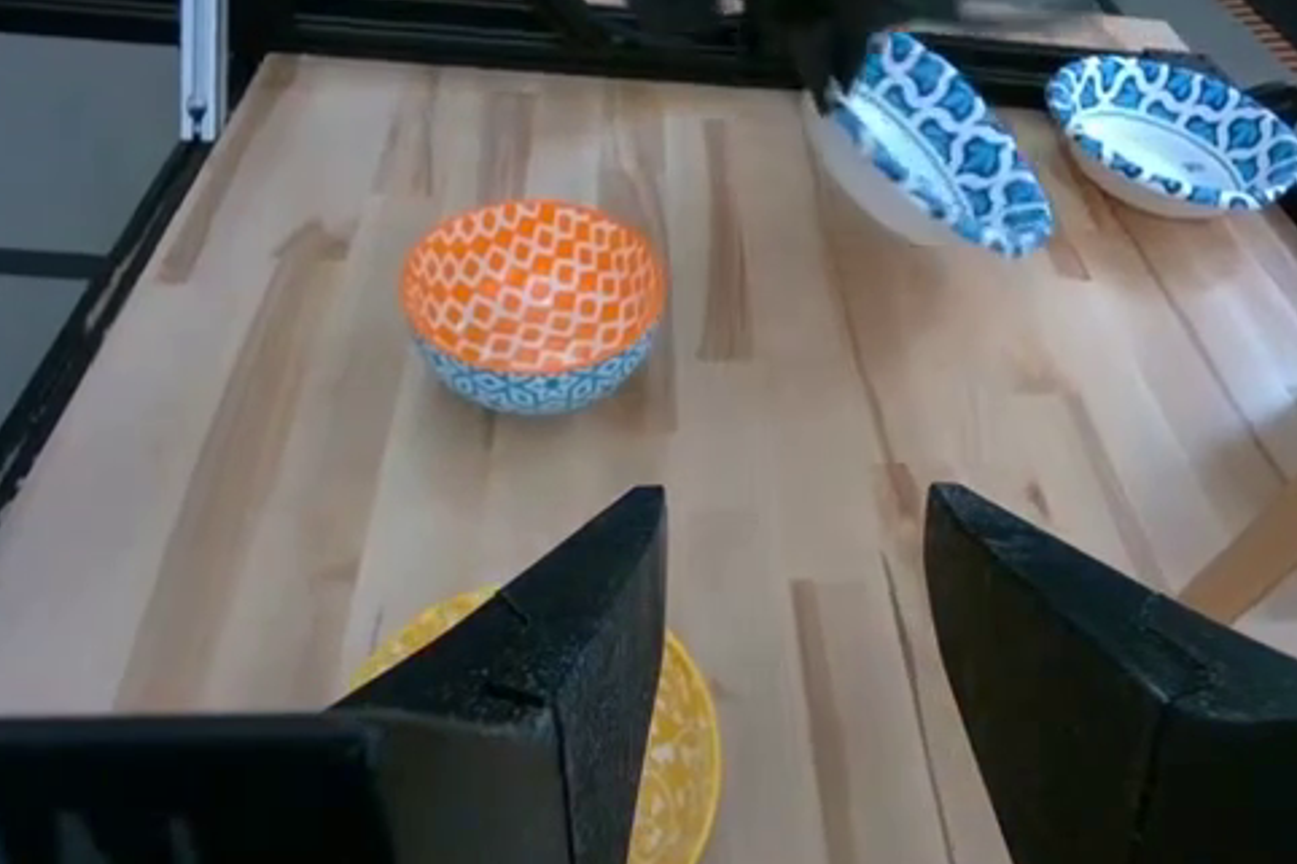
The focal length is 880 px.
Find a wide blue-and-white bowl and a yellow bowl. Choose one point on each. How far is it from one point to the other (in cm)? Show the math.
Wide blue-and-white bowl: at (1182, 146), depth ≈ 66.8 cm
Yellow bowl: at (679, 768), depth ≈ 29.4 cm
Gap in the image plane ≈ 48.2 cm
Depth gap = 66.8 - 29.4 = 37.4 cm
Total distance = √(gap in the image plane² + depth gap²) = √(48.2² + 37.4²) = 61.0 cm
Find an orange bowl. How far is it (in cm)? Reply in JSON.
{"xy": [531, 275], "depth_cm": 46.1}
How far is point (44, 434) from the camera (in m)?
0.380
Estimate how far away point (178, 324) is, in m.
0.432
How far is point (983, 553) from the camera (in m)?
0.085
